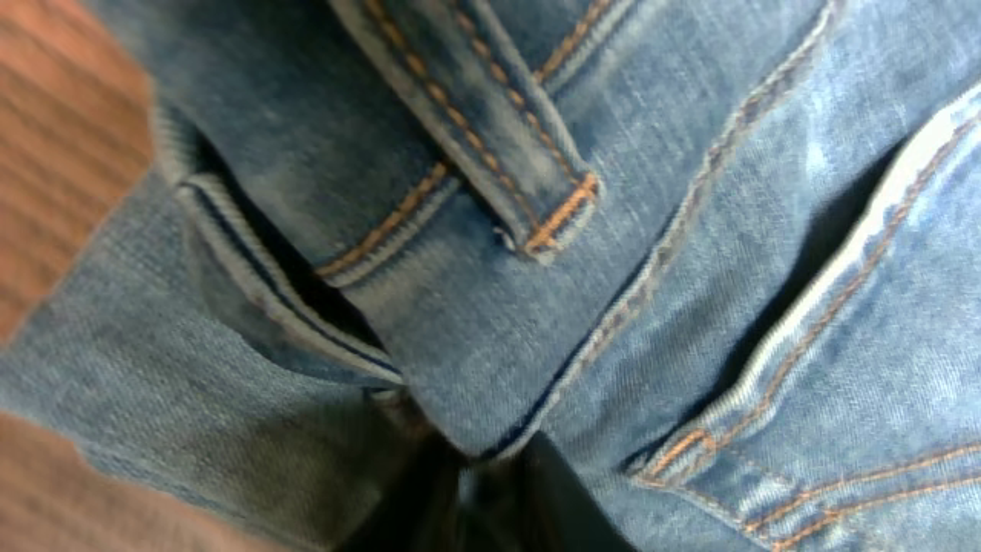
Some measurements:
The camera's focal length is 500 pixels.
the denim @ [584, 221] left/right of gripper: Right.
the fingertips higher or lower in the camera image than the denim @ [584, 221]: Lower.
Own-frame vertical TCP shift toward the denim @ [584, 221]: Up.
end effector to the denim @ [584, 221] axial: 13 mm.
